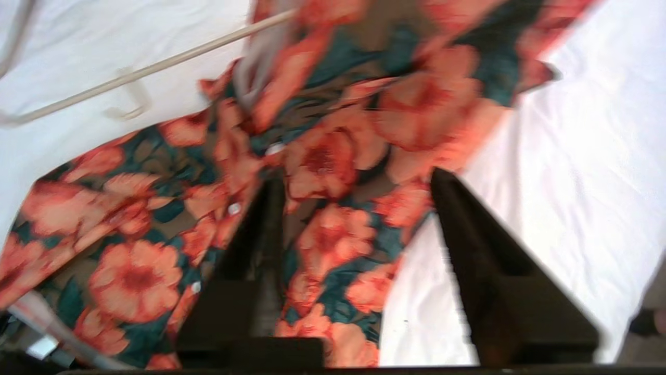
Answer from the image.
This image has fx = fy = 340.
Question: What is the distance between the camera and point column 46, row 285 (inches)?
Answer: 14.7 in.

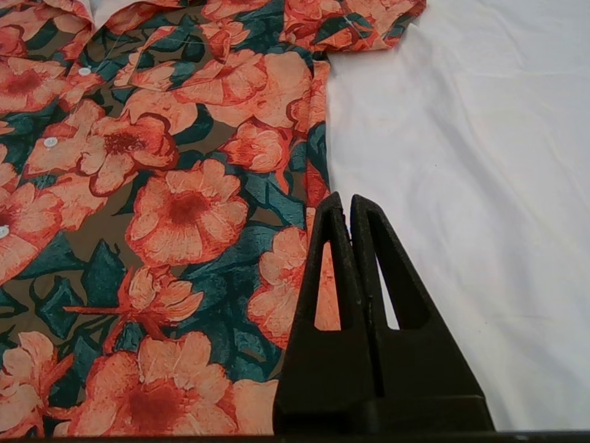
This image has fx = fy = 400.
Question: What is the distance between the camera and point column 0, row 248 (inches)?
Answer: 12.9 in.

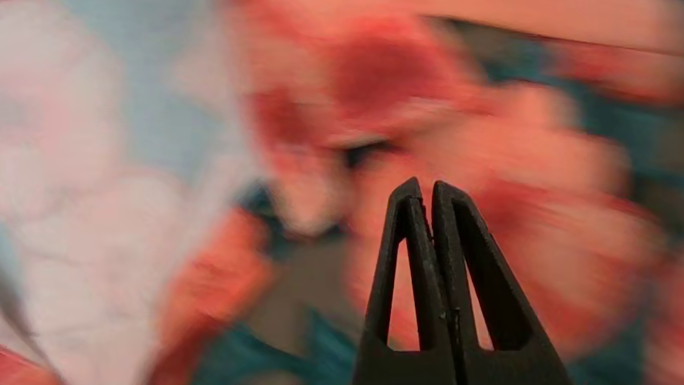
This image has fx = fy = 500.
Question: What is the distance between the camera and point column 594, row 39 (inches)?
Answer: 6.5 in.

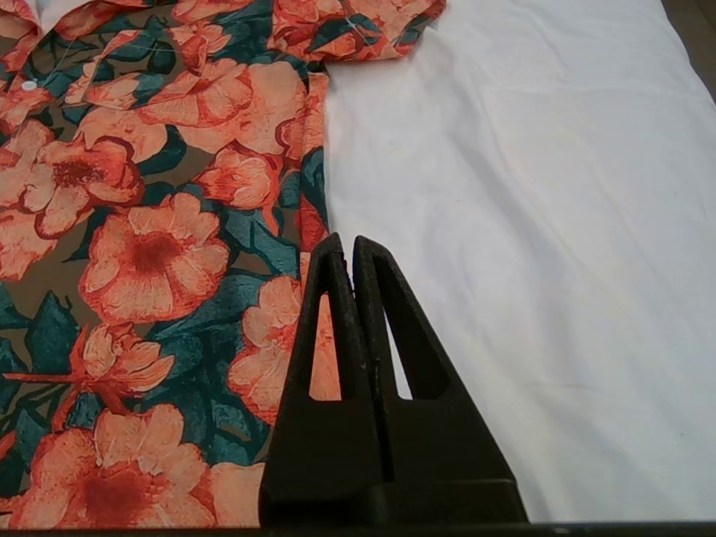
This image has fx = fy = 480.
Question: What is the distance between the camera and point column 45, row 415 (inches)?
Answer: 10.1 in.

